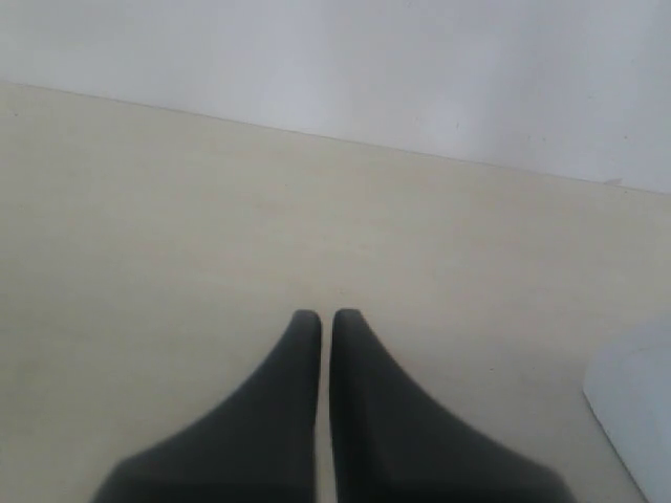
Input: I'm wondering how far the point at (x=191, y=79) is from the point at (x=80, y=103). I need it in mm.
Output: 143 mm
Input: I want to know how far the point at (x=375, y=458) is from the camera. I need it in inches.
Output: 2.3 in
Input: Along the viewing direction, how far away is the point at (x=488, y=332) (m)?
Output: 0.411 m
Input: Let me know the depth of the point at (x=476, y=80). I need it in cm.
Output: 62.8 cm
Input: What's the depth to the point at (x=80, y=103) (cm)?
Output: 65.9 cm
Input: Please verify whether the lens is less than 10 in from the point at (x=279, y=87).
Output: no
